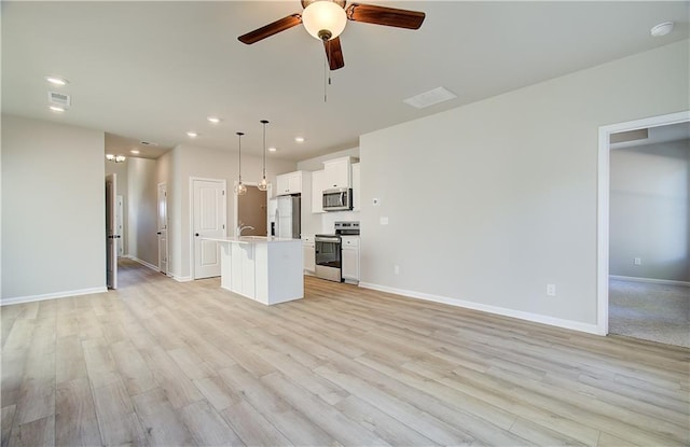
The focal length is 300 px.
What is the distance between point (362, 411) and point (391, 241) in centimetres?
336

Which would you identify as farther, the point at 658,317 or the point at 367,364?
the point at 658,317

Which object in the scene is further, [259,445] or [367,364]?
[367,364]

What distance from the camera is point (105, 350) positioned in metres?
2.76

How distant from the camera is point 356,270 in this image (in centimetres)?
558

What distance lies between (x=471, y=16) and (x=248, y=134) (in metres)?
4.10

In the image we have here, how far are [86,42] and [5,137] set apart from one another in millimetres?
3239

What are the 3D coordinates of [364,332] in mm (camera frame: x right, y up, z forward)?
(212, -1157, 3174)

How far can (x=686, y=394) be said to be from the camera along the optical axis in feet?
6.58

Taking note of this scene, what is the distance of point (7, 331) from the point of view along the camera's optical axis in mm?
3240

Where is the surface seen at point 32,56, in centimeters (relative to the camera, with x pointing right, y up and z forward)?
(-295, 158, 282)

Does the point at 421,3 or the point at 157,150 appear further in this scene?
the point at 157,150

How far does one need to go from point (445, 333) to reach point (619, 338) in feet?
5.51

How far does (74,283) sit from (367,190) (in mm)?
5110

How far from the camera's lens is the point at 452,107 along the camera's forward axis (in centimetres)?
416

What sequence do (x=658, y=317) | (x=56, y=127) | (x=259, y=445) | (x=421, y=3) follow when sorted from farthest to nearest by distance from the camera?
(x=56, y=127)
(x=658, y=317)
(x=421, y=3)
(x=259, y=445)

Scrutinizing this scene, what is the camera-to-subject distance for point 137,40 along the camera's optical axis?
102 inches

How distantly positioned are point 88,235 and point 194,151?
2.39m

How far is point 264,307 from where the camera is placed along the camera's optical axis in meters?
4.13

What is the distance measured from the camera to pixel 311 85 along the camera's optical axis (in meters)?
3.48

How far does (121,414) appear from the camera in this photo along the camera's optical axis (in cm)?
184

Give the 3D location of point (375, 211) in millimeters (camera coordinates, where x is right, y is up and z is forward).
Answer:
(545, 210, 5297)

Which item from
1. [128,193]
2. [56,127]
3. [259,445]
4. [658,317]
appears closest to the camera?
[259,445]
